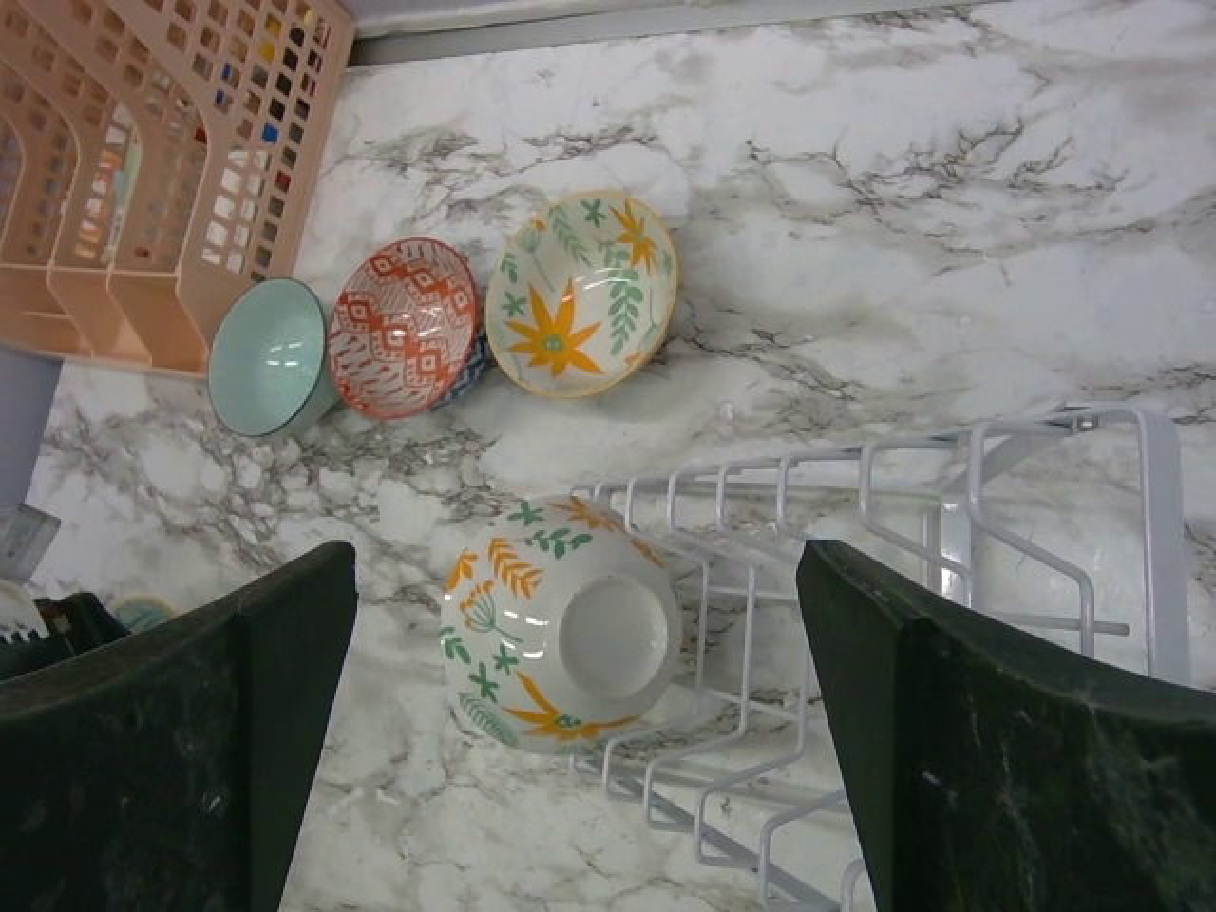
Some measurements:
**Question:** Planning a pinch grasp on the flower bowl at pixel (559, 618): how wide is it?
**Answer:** ~105 millimeters.

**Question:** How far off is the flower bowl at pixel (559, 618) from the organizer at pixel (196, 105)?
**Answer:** ~455 millimeters.

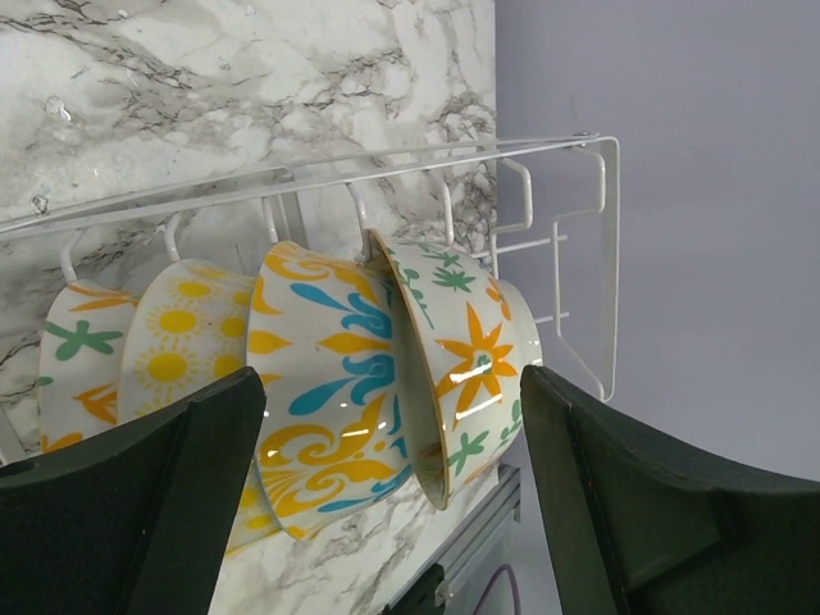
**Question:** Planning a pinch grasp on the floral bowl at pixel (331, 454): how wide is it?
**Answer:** ~42 millimeters.

